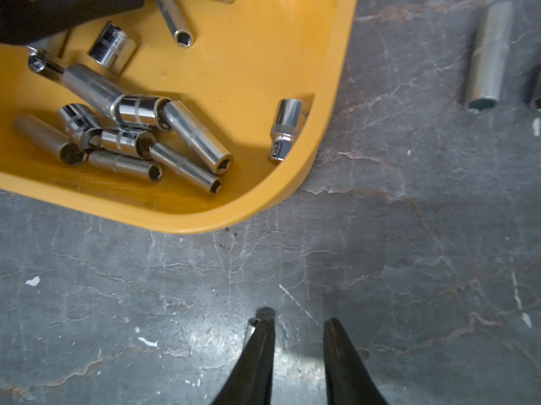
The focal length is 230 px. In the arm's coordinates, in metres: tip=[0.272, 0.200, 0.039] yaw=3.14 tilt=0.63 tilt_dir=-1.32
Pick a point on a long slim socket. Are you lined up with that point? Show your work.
Long slim socket: pixel (490, 55)
Spot straight below the gripper: (309, 308)
Gap right in the image ≈ 0.092 m
Gap up in the image ≈ 0.120 m
Image right, in the arm's axes = (cos(yaw), sin(yaw)) = (cos(3.14), sin(3.14)) = (-1.000, 0.002)
Image up, in the arm's axes = (-sin(yaw), cos(yaw)) = (-0.002, -1.000)
Move = gap right · image right + gap up · image up = 0.092 · (-1.000, 0.002) + 0.120 · (-0.002, -1.000) = (-0.092, -0.120) m
Goal = tip + move = (0.272, 0.200) + (-0.092, -0.120) = (0.180, 0.080) m
Distance to move = √((-0.092)² + (-0.120)²) = 0.151 m
Lined up (within 0.02 m)? 0.151 ≥ 0.02, so no
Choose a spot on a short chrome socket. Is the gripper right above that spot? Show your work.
Short chrome socket: pixel (286, 126)
Spot straight below the gripper: (309, 308)
Gap right in the image ≈ -0.008 m
Gap up in the image ≈ 0.088 m
Image right, in the arm's axes = (cos(yaw), sin(yaw)) = (cos(3.14), sin(3.14)) = (-1.000, 0.002)
Image up, in the arm's axes = (-sin(yaw), cos(yaw)) = (-0.002, -1.000)
Move = gap right · image right + gap up · image up = -0.008 · (-1.000, 0.002) + 0.088 · (-0.002, -1.000) = (0.008, -0.088) m
Goal = tip + move = (0.272, 0.200) + (0.008, -0.088) = (0.280, 0.112) m
Distance to move = √(0.008² + (-0.088)²) = 0.088 m
Lined up (within 0.02 m)? 0.088 ≥ 0.02, so no
